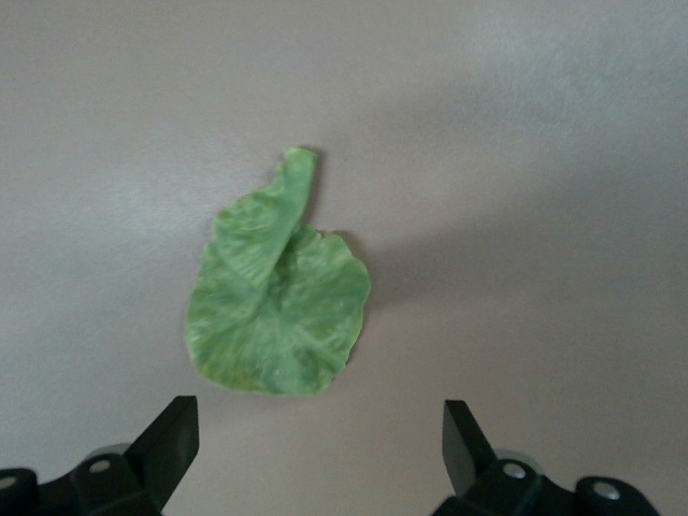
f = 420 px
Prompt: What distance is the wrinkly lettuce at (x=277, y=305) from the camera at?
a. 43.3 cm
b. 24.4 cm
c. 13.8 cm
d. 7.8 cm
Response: b

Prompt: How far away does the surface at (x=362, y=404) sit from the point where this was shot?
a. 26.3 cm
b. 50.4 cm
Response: a

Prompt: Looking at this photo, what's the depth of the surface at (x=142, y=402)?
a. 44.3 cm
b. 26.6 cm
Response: b

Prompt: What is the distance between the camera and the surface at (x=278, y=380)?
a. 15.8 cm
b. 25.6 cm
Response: b

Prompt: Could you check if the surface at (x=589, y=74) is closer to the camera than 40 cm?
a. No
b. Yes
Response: b

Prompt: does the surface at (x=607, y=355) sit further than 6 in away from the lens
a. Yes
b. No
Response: a

